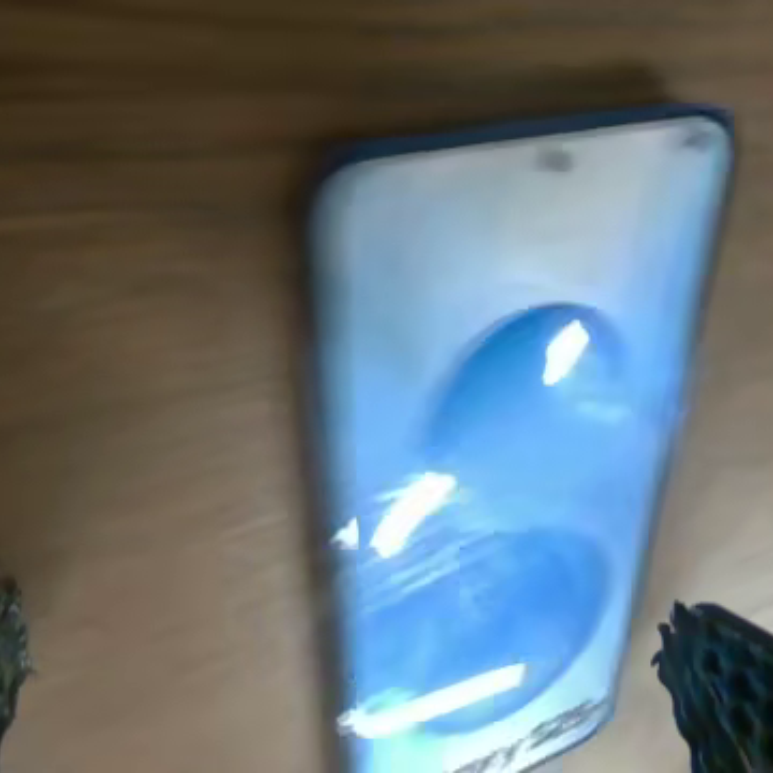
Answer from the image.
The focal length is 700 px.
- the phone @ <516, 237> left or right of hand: right
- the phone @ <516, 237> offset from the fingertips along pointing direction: 0.04 m
